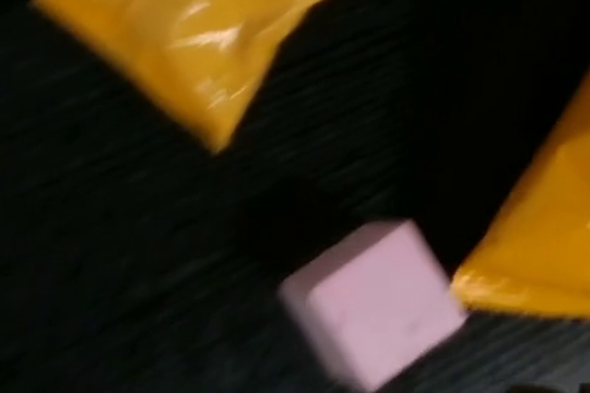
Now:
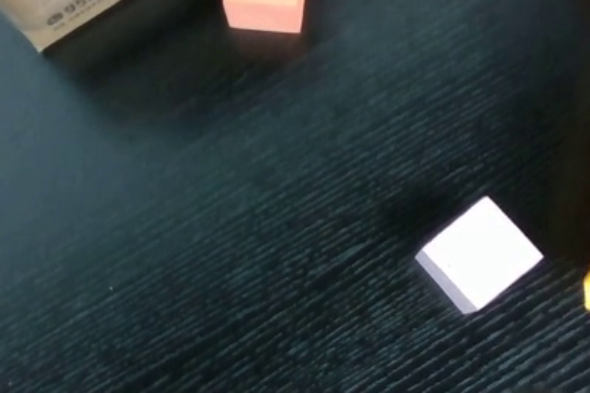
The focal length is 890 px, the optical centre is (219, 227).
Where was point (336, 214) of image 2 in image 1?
[176, 209]
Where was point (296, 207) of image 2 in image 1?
[118, 189]
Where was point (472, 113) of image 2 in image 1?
[385, 86]
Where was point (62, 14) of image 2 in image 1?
out of view
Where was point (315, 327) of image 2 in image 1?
[125, 374]
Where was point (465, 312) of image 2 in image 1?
[337, 372]
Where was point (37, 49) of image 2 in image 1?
out of view
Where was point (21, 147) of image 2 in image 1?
out of view
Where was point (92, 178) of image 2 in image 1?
out of view
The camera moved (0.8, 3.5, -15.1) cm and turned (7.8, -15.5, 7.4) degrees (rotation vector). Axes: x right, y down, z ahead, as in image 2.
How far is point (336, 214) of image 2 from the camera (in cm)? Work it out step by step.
Same point in image 1: (176, 209)
Lens distortion: small
With the camera's turn undone = (176, 209) rotated by (-7.8, 15.5, -7.4) degrees = (426, 322)
Disparity in y = 322 - 214 = 108 px
Pixels from centre = 322 - 227 = 95 px
Depth = (focal length × move down - pixels from centre × move ahead) / disparity = (890 × 3.5 - 95 × (-15.1)) / 108 = (3115 - (-1434.5)) / 108 = 4549.5 / 108 = 42.1 cm
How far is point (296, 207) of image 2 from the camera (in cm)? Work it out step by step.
Same point in image 1: (118, 189)
Lens distortion: small
With the camera's turn undone = (118, 189) rotated by (-7.8, 15.5, -7.4) degrees = (364, 309)
Disparity in y = 309 - 207 = 102 px
Pixels from centre = 309 - 227 = 82 px
Depth = (focal length × move down - pixels from centre × move ahead) / disparity = (890 × 3.5 - 82 × (-15.1)) / 102 = (3115 - (-1238.2)) / 102 = 4353.2 / 102 = 42.7 cm
